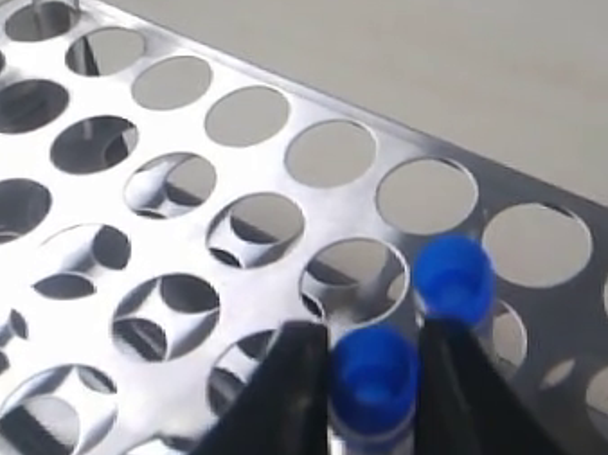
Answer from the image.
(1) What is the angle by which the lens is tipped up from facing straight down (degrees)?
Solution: Around 45°
